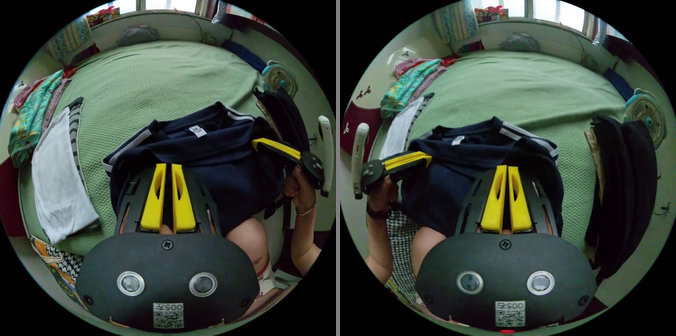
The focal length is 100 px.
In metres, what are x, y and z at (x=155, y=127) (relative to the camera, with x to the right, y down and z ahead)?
(-0.027, -0.085, 0.181)

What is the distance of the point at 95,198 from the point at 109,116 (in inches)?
8.15

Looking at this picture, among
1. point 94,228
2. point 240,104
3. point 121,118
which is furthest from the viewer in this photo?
point 240,104

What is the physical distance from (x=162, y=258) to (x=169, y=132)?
0.678 ft

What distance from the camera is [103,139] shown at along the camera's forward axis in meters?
0.194

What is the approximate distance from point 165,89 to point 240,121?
237 millimetres

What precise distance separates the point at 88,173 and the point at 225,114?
0.369 meters

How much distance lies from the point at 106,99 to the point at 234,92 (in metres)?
0.453

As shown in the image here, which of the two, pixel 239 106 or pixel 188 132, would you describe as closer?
pixel 188 132

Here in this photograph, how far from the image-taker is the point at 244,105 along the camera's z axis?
248 millimetres

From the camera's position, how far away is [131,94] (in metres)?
0.220

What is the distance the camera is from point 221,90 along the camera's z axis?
0.842ft

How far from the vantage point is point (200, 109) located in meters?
0.234

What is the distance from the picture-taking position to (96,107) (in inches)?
8.25

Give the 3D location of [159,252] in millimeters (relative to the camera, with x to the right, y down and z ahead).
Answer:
(-6, 46, 44)

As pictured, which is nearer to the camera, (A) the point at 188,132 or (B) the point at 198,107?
(A) the point at 188,132

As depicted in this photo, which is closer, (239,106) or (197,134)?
(197,134)

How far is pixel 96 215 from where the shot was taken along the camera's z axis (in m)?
0.161

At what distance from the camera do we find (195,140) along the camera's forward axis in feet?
0.647

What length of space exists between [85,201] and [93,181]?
4.9cm

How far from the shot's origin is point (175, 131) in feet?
0.665

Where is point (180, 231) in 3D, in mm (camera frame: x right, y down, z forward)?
(7, 44, 63)

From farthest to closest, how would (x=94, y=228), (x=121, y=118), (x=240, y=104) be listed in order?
1. (x=240, y=104)
2. (x=121, y=118)
3. (x=94, y=228)
